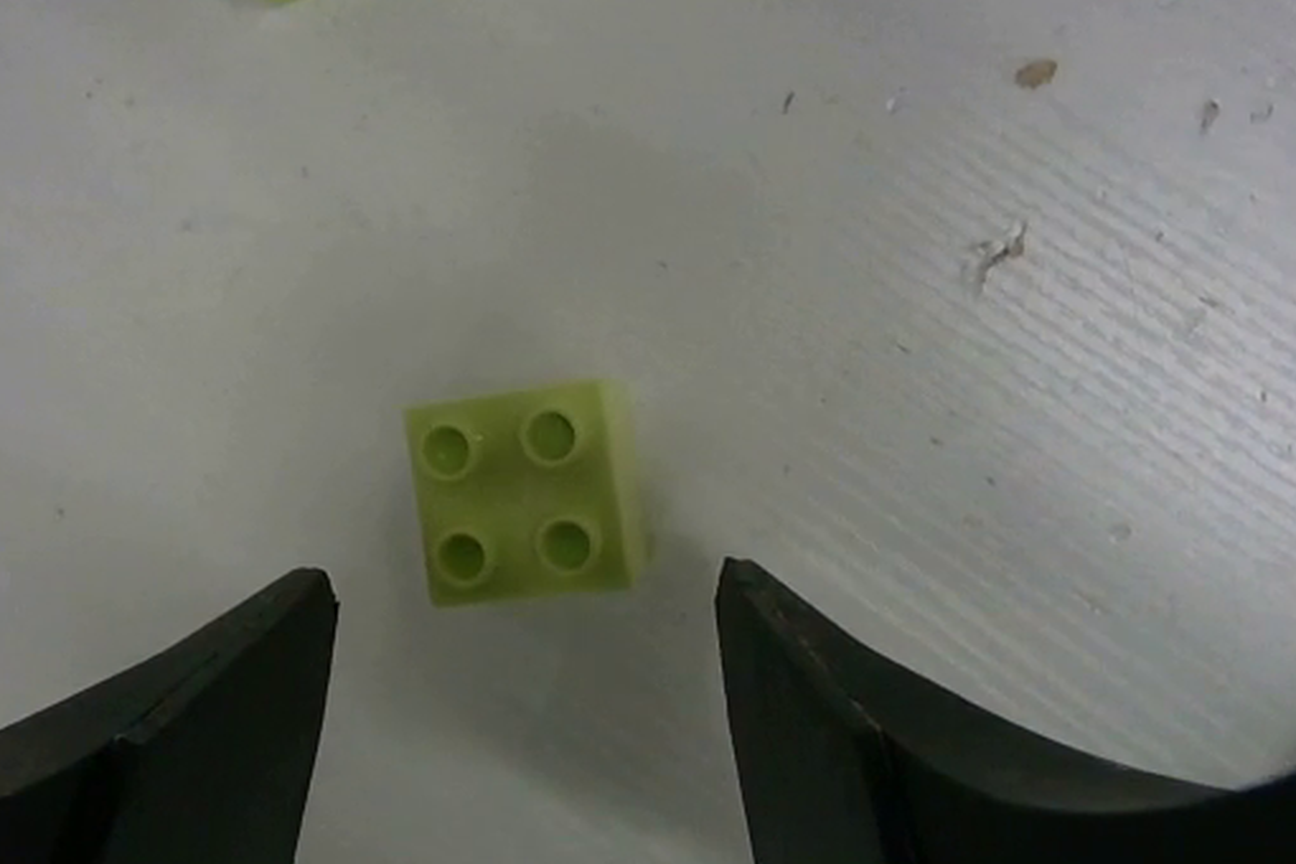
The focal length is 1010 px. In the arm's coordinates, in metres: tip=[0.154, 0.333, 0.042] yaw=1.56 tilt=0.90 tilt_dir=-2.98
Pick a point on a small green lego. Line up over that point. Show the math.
Small green lego: at (522, 476)
Going straight down, the gripper lands at: (524, 586)
Gap right in the picture ≈ 0.000 m
Gap up in the picture ≈ 0.016 m
Picture right, in the arm's axes = (cos(yaw), sin(yaw)) = (cos(1.56), sin(1.56)) = (0.011, 1.000)
Picture up, in the arm's axes = (-sin(yaw), cos(yaw)) = (-1.000, 0.011)
Move = gap right × picture right + gap up × picture up = 0.000 × (0.011, 1.000) + 0.016 × (-1.000, 0.011) = (-0.016, 0.000) m
Target = tip + move = (0.154, 0.333) + (-0.016, 0.000) = (0.138, 0.333) m
Length of the move = √((-0.016)² + 0.000²) = 0.016 m
Lined up already (within 0.02 m)? 0.016 < 0.02, so yes
